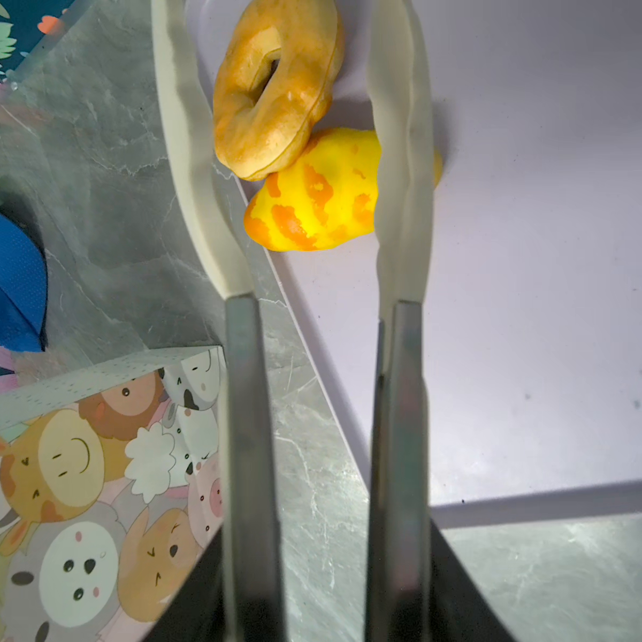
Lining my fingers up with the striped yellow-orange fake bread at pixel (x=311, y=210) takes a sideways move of 6 millimeters to the left.
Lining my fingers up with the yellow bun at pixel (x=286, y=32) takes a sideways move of 19 millimeters to the left.
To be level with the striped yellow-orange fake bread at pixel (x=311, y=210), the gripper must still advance 142 millimeters.
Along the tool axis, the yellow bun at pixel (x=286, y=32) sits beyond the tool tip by 171 millimeters.
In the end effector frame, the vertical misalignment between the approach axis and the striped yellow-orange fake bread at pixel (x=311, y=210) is 43 millimeters up.
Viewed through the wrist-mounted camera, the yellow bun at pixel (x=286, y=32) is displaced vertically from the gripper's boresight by 125 millimeters up.
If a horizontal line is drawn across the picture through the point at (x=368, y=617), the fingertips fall above it.
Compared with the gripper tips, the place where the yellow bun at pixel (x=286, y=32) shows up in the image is higher.
